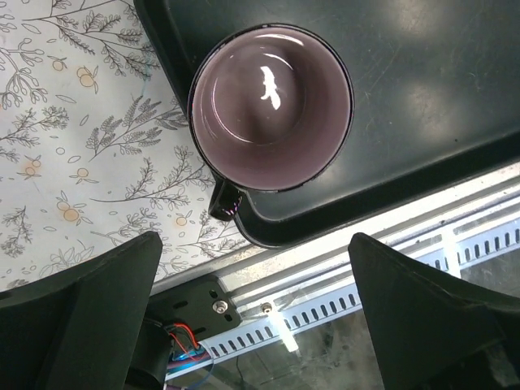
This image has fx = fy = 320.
Compute the distance along the gripper's forward axis from the finger tips to the mauve cup at 271,101. (Unit: inches)
=> 5.3 in.
If we only count the gripper's forward direction, how far is the black tray at 432,64 from the fingertips? (Unit: inches)
=> 6.4 in.
pointing line of jaws within 1.4 in of the mauve cup at 271,101
Yes or no?
=> Yes.
how far sideways is the black tray at 432,64 from the tool tip
(Unit: inches)
=> Right by 5.5 in.
